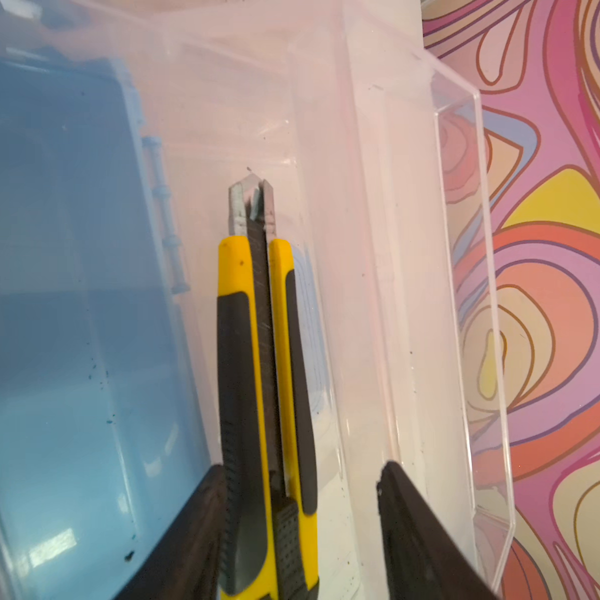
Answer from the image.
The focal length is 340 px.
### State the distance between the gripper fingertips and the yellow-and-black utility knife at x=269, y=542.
0.036 m

